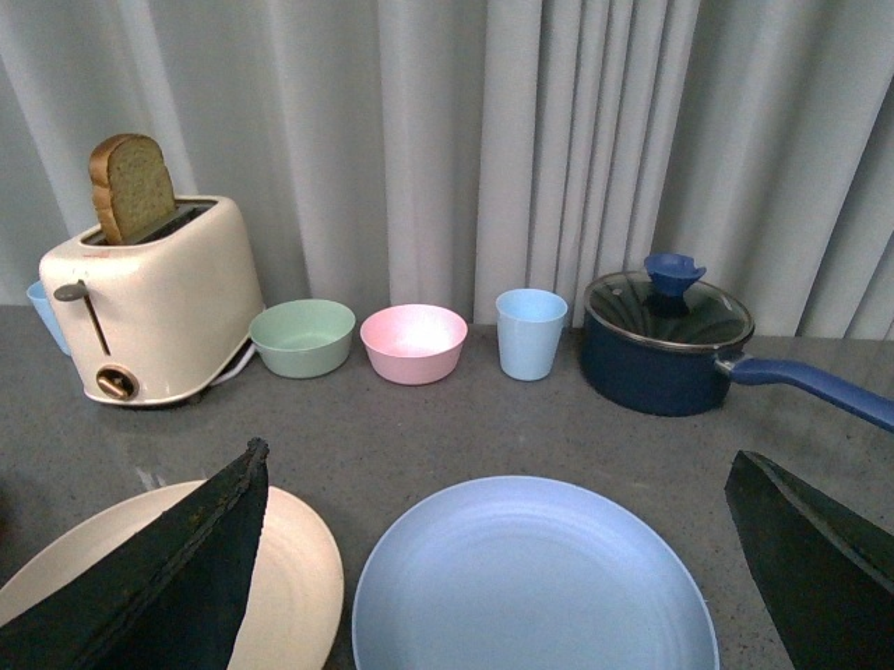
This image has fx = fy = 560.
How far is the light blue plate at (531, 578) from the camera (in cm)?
36.8
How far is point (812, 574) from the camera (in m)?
0.080
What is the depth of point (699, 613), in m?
0.341
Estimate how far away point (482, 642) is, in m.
0.343
